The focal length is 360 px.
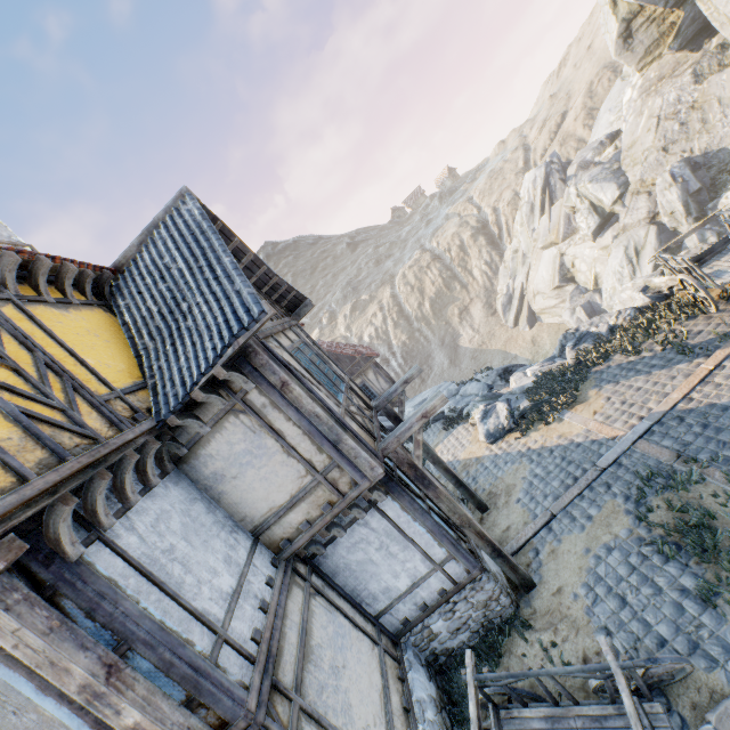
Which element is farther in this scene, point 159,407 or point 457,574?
point 457,574

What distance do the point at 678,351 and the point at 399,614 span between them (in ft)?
28.6

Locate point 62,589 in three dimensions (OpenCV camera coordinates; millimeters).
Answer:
(-2812, 2081, 3389)

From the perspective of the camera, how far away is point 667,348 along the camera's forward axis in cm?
921

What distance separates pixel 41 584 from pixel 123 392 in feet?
7.86

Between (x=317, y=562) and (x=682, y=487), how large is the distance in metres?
6.57

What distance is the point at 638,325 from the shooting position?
34.4ft

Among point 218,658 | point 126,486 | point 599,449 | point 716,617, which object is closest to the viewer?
point 218,658

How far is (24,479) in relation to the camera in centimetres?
313

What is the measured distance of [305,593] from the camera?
5.93 metres

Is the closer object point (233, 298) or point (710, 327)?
point (233, 298)

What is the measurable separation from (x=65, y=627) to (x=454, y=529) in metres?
6.12

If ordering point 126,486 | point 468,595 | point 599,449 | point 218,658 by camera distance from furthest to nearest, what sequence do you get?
point 599,449 → point 468,595 → point 126,486 → point 218,658

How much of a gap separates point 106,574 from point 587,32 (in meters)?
89.1

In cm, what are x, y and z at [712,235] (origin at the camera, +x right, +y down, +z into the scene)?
(2083, -776, 2189)

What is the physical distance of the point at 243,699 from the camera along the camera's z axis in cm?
379

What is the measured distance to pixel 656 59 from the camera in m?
26.1

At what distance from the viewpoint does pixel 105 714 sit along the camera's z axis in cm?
321

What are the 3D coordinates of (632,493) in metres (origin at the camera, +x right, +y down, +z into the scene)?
(5.13, 2.46, 7.00)

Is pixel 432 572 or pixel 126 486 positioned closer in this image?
pixel 126 486

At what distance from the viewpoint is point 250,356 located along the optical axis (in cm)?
555

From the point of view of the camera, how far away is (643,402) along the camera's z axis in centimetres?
848

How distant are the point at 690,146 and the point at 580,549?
2929 centimetres
